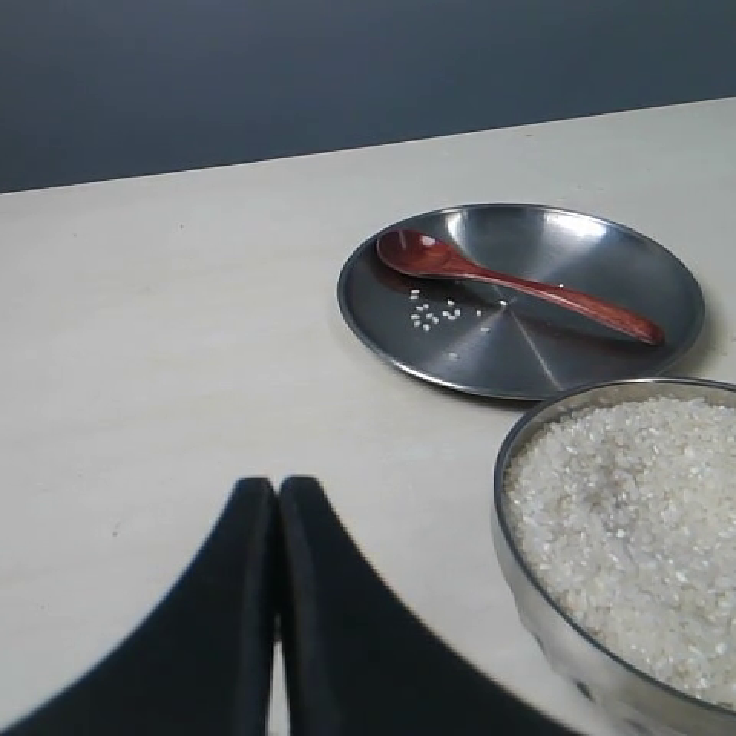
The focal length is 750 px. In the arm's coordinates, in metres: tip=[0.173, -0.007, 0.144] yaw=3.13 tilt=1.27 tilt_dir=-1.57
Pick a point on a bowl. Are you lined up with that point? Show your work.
Bowl: at (646, 706)
Spot straight below the gripper: below the picture
Error right in the picture ≈ 0.095 m
Error up in the picture ≈ 0.025 m
Picture right, in the arm's axes = (cos(yaw), sin(yaw)) = (cos(3.13), sin(3.13)) = (-1.000, 0.012)
Picture up, in the arm's axes = (-sin(yaw), cos(yaw)) = (-0.012, -1.000)
Move = error right · picture right + error up · picture up = 0.095 · (-1.000, 0.012) + 0.025 · (-0.012, -1.000) = (-0.095, -0.024) m
Target = tip + move = (0.173, -0.007) + (-0.095, -0.024) = (0.078, -0.031) m
Distance to move = √((-0.095)² + (-0.024)²) = 0.098 m
Lined up (within 0.02 m)? 0.098 ≥ 0.02, so no
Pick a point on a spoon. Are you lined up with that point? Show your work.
Spoon: at (414, 253)
Spot straight below the gripper: below the picture
Error right in the picture ≈ 0.086 m
Error up in the picture ≈ 0.343 m
Picture right, in the arm's axes = (cos(yaw), sin(yaw)) = (cos(3.13), sin(3.13)) = (-1.000, 0.012)
Picture up, in the arm's axes = (-sin(yaw), cos(yaw)) = (-0.012, -1.000)
Move = error right · picture right + error up · picture up = 0.086 · (-1.000, 0.012) + 0.343 · (-0.012, -1.000) = (-0.090, -0.342) m
Target = tip + move = (0.173, -0.007) + (-0.090, -0.342) = (0.083, -0.349) m
Distance to move = √((-0.090)² + (-0.342)²) = 0.354 m
Lined up (within 0.02 m)? 0.354 ≥ 0.02, so no
